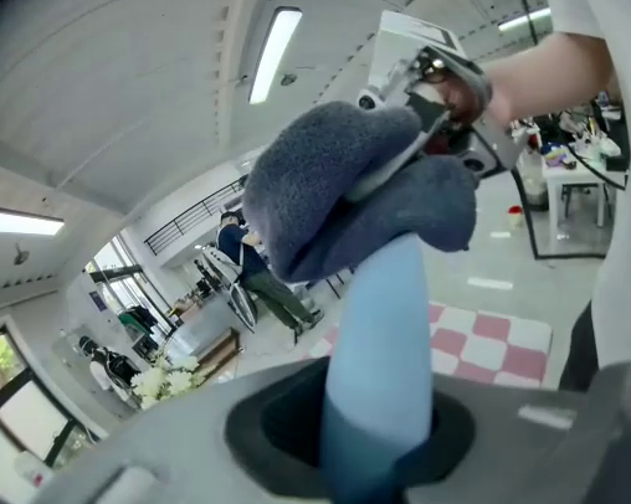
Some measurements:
How do the spot at (x=196, y=114) and the spot at (x=487, y=276) compare, which is closer to the camera?
Answer: The spot at (x=487, y=276)
Please compute the straight-line distance between the spot at (x=286, y=327) and the spot at (x=318, y=94). (Unit: m)
Answer: Approx. 3.98m
What distance is the spot at (x=318, y=94) from the camera at in m?
Answer: Approx. 2.97m
How far off is the spot at (x=240, y=360) from the spot at (x=295, y=337) in m?
Answer: Approx. 0.93m
Camera-to-spot at (x=198, y=243) range in m?
Answer: Approx. 6.85m
Depth estimate for the spot at (x=240, y=360), please. (Unit: m)
Answer: Approx. 2.25m
Give an estimate of the distance between the spot at (x=487, y=276) and the spot at (x=198, y=243). (Unit: m)
Answer: Approx. 8.32m
